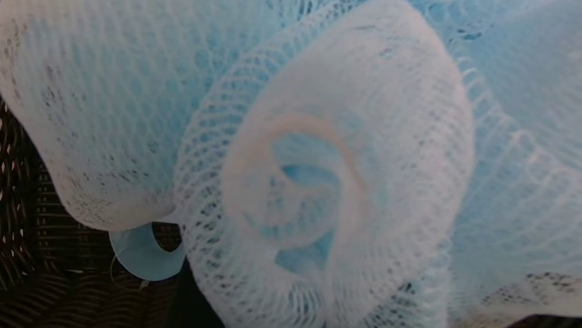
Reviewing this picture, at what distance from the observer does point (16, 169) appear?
0.20 m

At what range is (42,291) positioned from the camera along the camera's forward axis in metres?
0.18

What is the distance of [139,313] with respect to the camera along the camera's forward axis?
0.17 m

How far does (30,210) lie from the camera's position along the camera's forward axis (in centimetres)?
20.2

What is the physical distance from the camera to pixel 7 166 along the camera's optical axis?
19.0 centimetres

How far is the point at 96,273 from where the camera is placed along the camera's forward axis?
7.94 inches

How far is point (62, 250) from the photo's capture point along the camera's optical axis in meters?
0.20

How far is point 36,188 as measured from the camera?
205 mm

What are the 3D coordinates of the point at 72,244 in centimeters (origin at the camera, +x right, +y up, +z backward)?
(-11.0, -4.1, -20.3)

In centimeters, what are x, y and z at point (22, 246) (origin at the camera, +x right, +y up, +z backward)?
(-13.2, -4.1, -19.5)

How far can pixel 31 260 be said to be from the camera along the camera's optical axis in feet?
0.64
